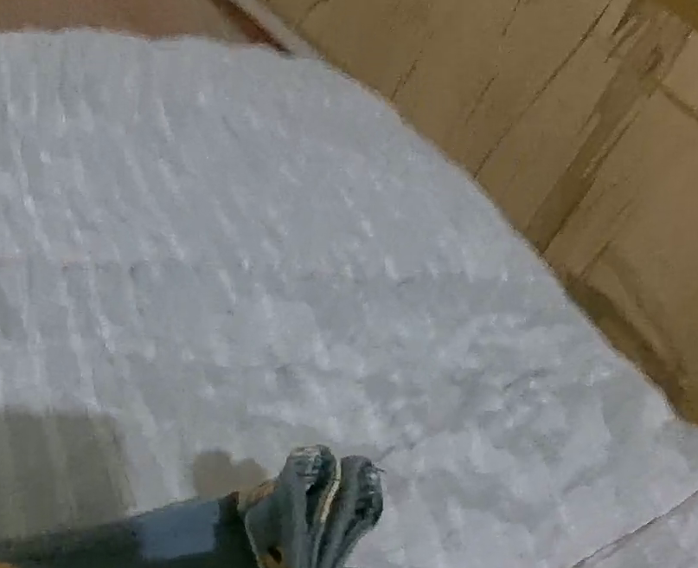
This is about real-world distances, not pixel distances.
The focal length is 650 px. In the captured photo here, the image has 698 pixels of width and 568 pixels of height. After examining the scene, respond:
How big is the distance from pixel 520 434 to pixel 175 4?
0.806m

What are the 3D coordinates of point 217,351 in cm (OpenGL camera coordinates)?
(-6.0, -3.0, -28.8)

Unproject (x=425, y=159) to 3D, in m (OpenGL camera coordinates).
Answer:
(0.067, 0.112, -0.565)

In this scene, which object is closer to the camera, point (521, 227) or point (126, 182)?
point (126, 182)

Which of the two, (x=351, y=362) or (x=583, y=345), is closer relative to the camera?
(x=351, y=362)

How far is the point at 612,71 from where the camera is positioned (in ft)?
2.165

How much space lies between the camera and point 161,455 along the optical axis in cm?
22.3

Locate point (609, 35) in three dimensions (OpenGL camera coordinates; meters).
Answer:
(0.296, 0.301, -0.662)

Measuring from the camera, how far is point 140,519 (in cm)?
19.2

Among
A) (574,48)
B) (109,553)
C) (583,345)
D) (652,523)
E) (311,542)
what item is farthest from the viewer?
(574,48)

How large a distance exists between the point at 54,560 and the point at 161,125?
0.317 meters

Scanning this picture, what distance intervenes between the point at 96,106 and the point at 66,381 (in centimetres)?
23.9

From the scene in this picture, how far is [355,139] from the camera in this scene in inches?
20.80

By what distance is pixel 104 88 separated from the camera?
423 millimetres

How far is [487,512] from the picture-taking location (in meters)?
0.284

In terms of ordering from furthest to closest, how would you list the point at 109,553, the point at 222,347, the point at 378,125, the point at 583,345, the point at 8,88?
the point at 378,125 > the point at 583,345 > the point at 8,88 > the point at 222,347 > the point at 109,553

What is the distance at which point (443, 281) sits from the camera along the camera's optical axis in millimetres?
435

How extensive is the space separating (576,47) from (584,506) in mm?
570

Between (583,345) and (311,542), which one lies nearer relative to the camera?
(311,542)

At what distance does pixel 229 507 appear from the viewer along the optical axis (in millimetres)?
210

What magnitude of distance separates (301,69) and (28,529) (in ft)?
1.678

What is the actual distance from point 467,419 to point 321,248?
0.452ft

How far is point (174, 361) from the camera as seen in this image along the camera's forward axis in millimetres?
269
